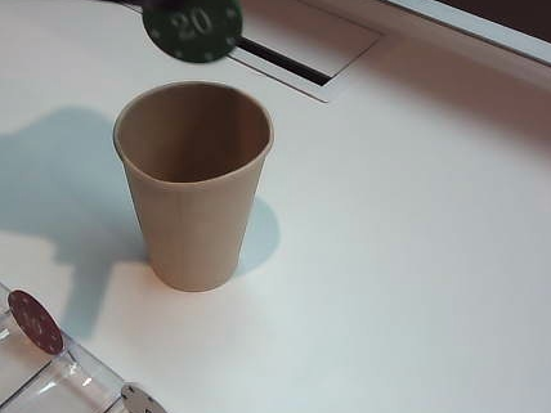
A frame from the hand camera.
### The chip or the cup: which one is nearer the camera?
the chip

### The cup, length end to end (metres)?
0.106 m

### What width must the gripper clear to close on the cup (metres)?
0.066 m

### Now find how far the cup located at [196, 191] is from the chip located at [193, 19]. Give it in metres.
0.069 m

